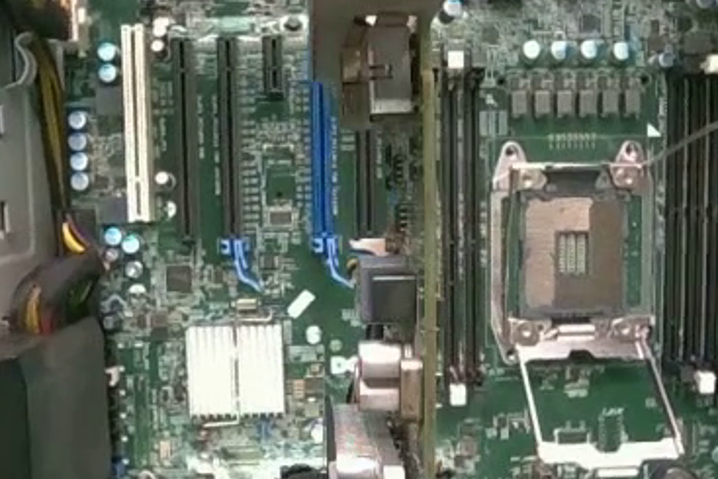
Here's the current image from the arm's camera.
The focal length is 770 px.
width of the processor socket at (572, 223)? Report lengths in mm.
77 millimetres.
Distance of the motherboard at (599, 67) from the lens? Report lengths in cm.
35.2 centimetres.
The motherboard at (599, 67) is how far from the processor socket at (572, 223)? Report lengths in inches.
2.9 inches.
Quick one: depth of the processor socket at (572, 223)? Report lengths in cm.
35.5 centimetres.
